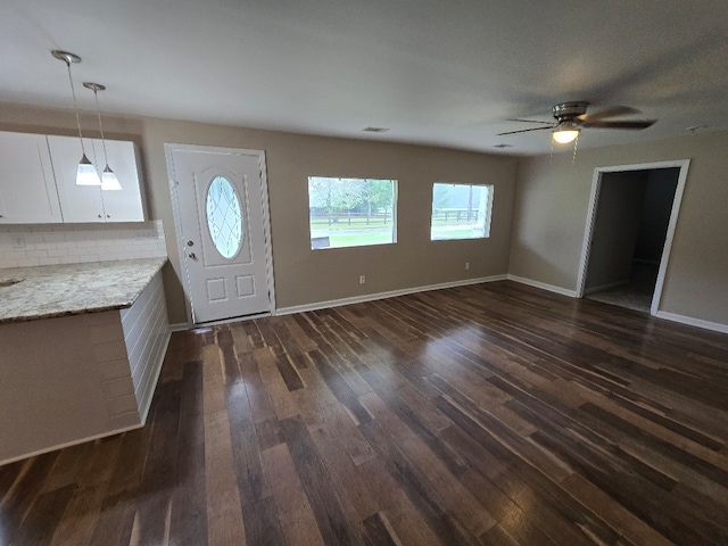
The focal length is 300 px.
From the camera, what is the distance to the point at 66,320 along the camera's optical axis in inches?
71.6

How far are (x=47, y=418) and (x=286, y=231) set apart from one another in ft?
9.14

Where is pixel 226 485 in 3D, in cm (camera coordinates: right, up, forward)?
(-76, -118, 166)

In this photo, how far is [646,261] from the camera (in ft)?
25.1

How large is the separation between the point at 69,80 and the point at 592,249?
6.65m

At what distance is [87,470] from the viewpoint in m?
1.75

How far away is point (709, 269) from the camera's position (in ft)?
12.2

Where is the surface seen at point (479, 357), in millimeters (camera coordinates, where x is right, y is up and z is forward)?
(1184, -869, 3057)

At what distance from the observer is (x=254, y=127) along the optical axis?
3596 mm

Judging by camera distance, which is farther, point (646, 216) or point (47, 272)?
point (646, 216)

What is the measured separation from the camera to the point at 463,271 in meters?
5.77

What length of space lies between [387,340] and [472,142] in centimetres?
317

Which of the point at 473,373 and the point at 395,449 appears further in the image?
the point at 473,373

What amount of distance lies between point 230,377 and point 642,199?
7375 millimetres

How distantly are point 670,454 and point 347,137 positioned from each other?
4.31m

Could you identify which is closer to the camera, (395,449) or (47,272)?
(395,449)

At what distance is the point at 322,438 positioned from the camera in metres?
2.00

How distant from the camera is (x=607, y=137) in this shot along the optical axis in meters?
3.88

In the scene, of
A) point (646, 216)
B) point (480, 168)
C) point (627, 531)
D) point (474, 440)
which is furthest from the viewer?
point (646, 216)

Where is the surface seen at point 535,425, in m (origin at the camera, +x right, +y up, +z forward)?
(1.22, -1.09, 2.12)

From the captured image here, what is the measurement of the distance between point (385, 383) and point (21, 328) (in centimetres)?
242

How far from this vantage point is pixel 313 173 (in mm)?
4043

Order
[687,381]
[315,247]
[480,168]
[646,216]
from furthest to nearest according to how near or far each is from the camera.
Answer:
[646,216] → [480,168] → [315,247] → [687,381]
